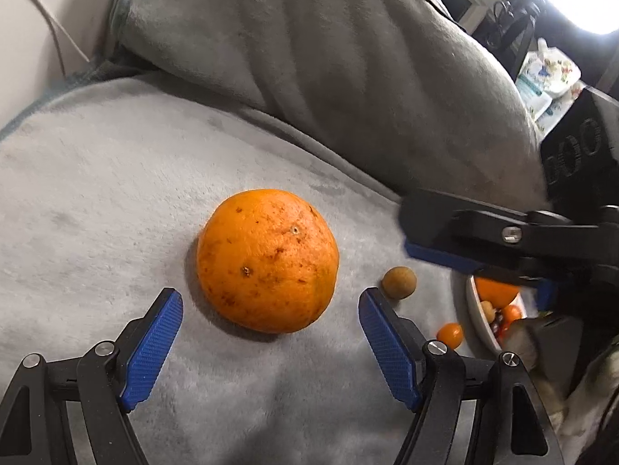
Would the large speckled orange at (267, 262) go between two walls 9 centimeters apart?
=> yes
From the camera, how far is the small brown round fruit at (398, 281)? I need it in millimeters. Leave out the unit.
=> 190
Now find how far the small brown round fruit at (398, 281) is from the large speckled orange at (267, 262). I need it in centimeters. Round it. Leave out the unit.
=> 13
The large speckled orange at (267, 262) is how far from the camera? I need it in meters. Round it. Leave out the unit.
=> 0.11
